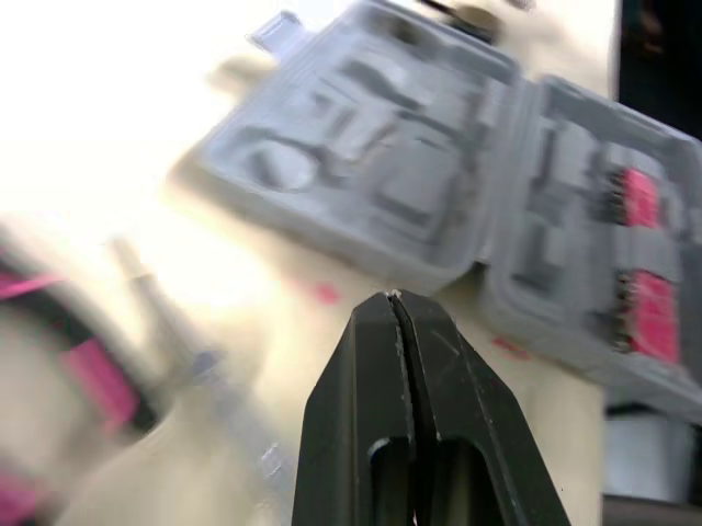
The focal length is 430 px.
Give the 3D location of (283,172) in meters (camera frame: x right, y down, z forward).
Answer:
(-0.030, -0.037, 0.180)

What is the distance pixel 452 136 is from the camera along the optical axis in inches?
8.84

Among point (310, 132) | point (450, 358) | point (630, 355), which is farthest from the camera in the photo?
point (310, 132)

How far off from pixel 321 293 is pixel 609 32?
0.391 meters

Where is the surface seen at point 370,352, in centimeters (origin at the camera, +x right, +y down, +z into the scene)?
(0.2, 1.4, 6.9)

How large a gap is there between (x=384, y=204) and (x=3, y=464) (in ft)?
0.488

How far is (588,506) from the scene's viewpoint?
0.460 feet

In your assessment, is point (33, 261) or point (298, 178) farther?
point (298, 178)

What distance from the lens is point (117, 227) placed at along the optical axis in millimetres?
159

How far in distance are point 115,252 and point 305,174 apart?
78mm

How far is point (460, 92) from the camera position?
252 mm

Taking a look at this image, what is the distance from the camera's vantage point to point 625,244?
200mm

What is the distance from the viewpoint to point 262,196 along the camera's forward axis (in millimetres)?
169

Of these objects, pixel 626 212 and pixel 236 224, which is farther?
pixel 626 212

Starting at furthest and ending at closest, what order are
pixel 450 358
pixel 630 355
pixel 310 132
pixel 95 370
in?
pixel 310 132
pixel 630 355
pixel 95 370
pixel 450 358

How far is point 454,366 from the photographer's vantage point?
0.218 ft

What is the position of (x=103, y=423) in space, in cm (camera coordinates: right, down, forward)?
(-7.0, 4.5, 11.9)

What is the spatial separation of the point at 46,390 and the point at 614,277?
0.215m

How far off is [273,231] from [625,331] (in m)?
0.146

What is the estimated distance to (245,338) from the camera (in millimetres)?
145

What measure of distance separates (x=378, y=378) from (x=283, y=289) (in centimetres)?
10.0

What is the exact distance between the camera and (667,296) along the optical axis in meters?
0.184
